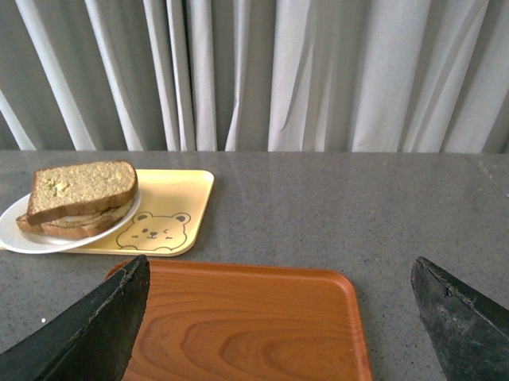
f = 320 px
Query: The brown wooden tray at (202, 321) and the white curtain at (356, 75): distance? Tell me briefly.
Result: Around 53.0 cm, point to point.
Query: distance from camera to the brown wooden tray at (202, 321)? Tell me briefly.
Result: 35.0 cm, roughly.
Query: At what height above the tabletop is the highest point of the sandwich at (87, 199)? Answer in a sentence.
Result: Its top is 8.4 cm up.
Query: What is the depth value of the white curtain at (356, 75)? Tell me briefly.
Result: Looks like 62.0 cm.
